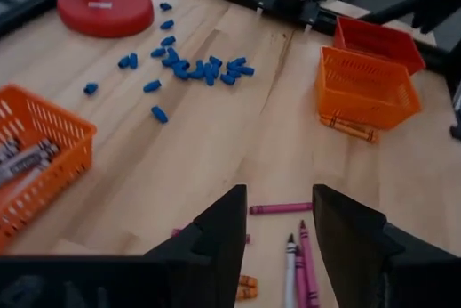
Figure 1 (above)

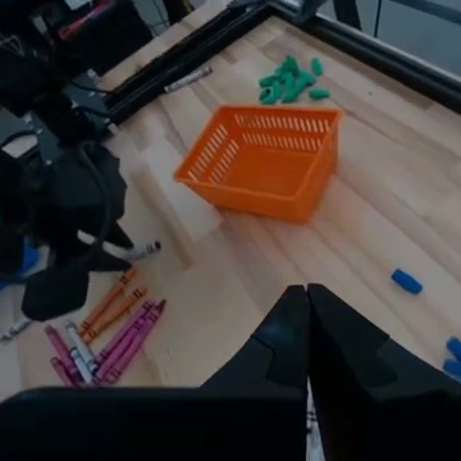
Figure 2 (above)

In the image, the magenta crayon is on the left.
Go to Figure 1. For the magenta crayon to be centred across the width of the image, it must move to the left.
